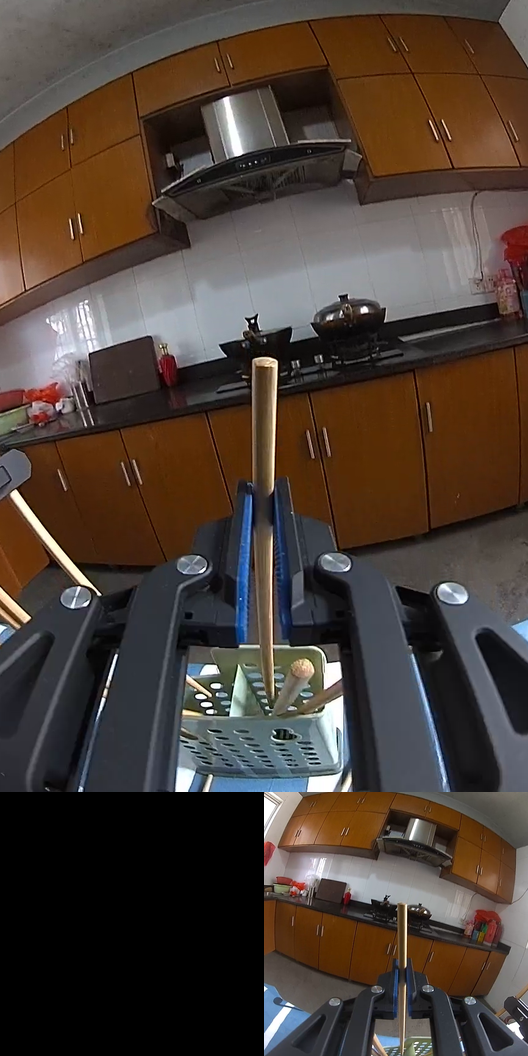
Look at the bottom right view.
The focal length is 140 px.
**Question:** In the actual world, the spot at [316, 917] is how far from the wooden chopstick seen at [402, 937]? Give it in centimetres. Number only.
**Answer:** 137

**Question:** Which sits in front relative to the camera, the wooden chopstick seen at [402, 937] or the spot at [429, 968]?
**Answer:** wooden chopstick seen at [402, 937]

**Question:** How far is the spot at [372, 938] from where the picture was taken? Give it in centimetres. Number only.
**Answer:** 126

